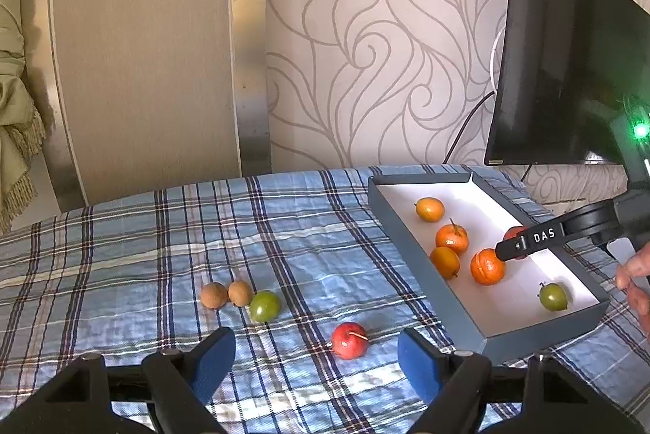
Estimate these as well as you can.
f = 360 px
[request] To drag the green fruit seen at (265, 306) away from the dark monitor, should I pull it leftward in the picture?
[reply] Yes.
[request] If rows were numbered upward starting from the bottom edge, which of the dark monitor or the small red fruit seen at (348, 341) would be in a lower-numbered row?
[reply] The small red fruit.
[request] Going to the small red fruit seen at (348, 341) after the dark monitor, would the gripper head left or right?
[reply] Left.
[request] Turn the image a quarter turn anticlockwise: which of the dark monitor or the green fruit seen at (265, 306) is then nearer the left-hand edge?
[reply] The dark monitor.
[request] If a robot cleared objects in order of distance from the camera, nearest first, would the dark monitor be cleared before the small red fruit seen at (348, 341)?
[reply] No.
